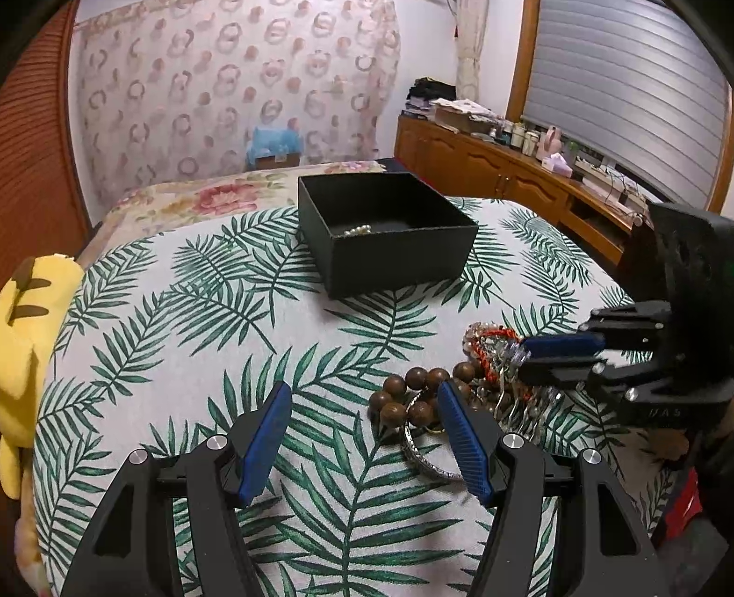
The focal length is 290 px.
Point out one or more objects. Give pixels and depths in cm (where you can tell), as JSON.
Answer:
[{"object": "open black box", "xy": [390, 255], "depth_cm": 20.9}, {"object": "floral cover", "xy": [216, 200], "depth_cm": 98.2}, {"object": "leaf-print tablecloth", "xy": [188, 321], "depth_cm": 18.7}, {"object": "wooden bead bracelet", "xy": [404, 401]}, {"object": "yellow plush toy", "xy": [25, 331]}, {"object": "silver bangle", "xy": [426, 456]}]

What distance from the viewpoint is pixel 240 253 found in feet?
0.83

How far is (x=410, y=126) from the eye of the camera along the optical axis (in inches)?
75.29

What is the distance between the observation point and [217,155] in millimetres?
1625

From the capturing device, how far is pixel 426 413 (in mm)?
137

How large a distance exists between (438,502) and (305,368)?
112 mm

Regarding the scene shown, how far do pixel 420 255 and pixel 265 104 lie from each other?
2.01 meters

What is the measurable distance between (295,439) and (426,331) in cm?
11.9

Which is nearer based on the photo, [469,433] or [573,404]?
[469,433]

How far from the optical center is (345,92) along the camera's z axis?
1.69m

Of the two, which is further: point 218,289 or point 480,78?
point 480,78

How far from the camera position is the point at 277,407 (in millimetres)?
98

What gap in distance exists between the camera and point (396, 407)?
141mm

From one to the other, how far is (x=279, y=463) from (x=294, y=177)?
1261mm

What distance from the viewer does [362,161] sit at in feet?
4.67

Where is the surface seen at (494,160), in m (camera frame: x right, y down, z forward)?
(0.705, -0.776, 1.358)

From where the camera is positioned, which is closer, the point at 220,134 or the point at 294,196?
the point at 294,196

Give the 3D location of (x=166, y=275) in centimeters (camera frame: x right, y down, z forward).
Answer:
(-18.8, -2.4, 22.2)
